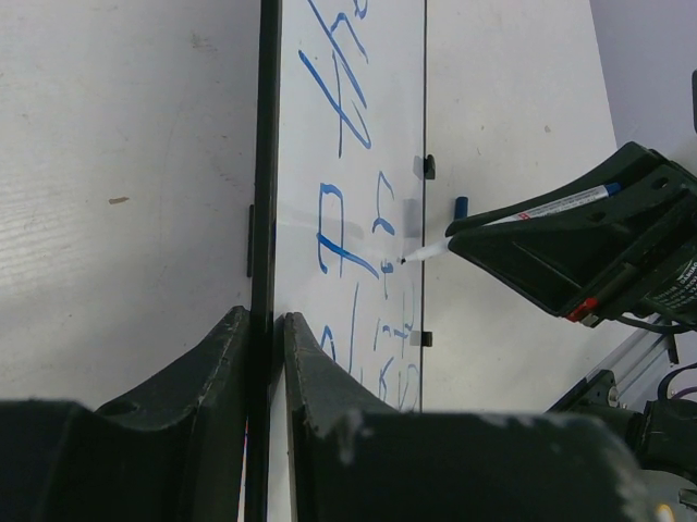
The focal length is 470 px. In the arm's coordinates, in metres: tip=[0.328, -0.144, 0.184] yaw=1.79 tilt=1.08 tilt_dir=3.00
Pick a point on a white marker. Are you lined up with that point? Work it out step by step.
White marker: at (603, 190)
Going straight down, the gripper lands at: (123, 312)
Offset right in the image: about 0.224 m
Offset up in the image: about 0.071 m
Image right, in the arm's axes = (cos(yaw), sin(yaw)) = (cos(1.79), sin(1.79)) = (-0.217, 0.976)
Image up, in the arm's axes = (-sin(yaw), cos(yaw)) = (-0.976, -0.217)
Move = offset right * image right + offset up * image up = 0.224 * (-0.217, 0.976) + 0.071 * (-0.976, -0.217) = (-0.118, 0.203) m
New position = tip + move = (0.328, -0.144) + (-0.118, 0.203) = (0.210, 0.059) m
Distance to move = sqrt((-0.118)^2 + 0.203^2) = 0.235 m
Lined up (within 0.02 m)? 0.235 >= 0.02, so no
